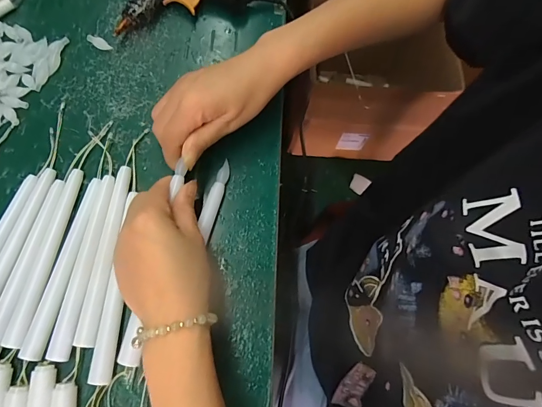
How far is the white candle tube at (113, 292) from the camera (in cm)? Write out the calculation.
Edge pixels: (125, 165), (104, 366)
Physical size ≈ 17.1 cm
Size in pixels = √((125 - 104)² + (366 - 165)²) = 202 px
Focal length ≈ 350 px
Depth = focal length · physical size / size in pixels = 350 · 17.1 / 202 = 29.6 cm
